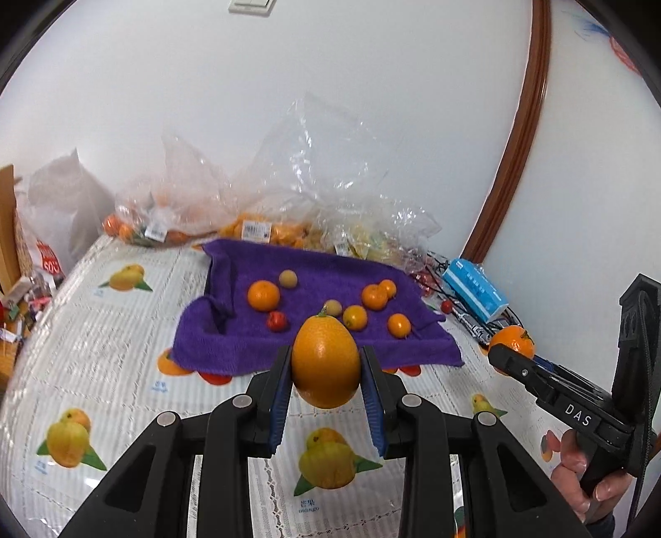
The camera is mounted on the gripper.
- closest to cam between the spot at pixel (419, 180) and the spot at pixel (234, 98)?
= spot at pixel (234, 98)
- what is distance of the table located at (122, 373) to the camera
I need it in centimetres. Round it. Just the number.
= 17
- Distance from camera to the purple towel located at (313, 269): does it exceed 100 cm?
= no
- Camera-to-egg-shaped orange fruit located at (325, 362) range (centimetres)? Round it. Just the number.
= 10
